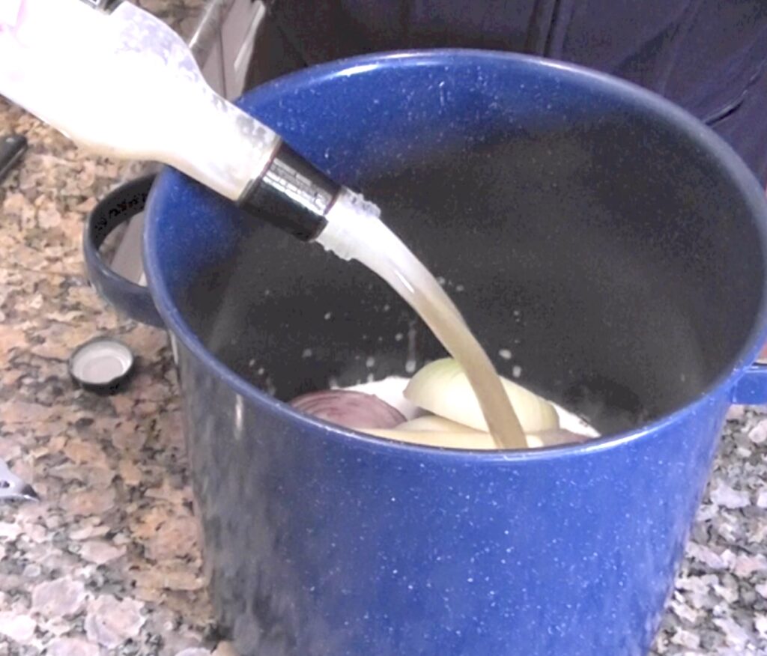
**Edge to edge, how wide is the black band on bottle label? Roughly is fine. Write numbers in words.**
thirty-five millimetres

**need width of the bottle cap on counter at pixel <101, 365>
Roughly is fine. Write numbers in words.**
thirty-seven millimetres

**What's the 3D distance the bottle cap on counter at pixel <101, 365> to the black band on bottle label at pixel <291, 195>? Roughly is fine. Write numbers in words.**
one hundred eighty-three millimetres

**How long do you think the sliced onion in pot at pixel <464, 402> is? Roughly is fine. Write numbers in words.**
eighty-seven millimetres

**What is the distance between the sliced onion in pot at pixel <464, 402> and the pot side handle at pixel <96, 263>, measured point to point? Roughly is fine. Write numbers in words.**
two hundred thirty-seven millimetres

**Okay, the red onion slice at pixel <348, 408> versus the black band on bottle label: which one's closer to the camera?**
the black band on bottle label

